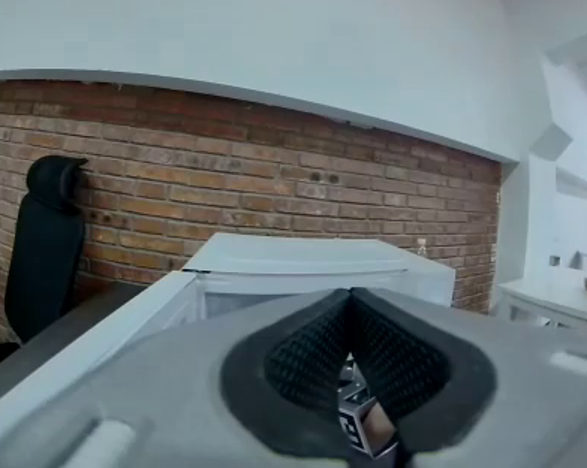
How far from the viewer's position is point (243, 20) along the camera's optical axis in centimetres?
55.7

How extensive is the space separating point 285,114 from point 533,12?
1814 millimetres

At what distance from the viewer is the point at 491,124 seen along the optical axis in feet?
2.455

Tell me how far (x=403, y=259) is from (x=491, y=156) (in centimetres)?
97.7

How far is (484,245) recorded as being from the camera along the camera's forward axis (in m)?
1.016

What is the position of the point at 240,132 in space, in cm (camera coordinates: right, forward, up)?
(-20.0, 75.7, 34.7)

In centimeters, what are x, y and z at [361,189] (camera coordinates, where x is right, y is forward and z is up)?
(26.5, 85.1, 17.4)

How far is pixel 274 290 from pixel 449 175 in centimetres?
102.7

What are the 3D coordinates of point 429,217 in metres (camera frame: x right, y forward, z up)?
(0.616, 0.919, 0.056)

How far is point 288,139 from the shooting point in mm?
781

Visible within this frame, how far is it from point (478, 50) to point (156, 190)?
1640 mm

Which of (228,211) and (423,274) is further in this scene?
(228,211)

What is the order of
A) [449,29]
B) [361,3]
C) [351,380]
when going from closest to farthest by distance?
[351,380], [361,3], [449,29]

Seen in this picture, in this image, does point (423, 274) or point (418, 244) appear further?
point (418, 244)

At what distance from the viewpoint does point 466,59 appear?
2.194 ft

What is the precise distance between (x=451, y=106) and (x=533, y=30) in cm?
107.2

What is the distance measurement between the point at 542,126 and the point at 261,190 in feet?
4.867

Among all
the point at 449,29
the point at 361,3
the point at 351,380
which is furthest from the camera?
the point at 449,29

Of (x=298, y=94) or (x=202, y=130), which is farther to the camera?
(x=202, y=130)

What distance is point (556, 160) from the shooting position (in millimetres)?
794

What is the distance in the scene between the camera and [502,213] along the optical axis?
0.992 m

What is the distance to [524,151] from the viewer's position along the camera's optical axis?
78.8cm

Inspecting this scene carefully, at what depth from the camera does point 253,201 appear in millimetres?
803
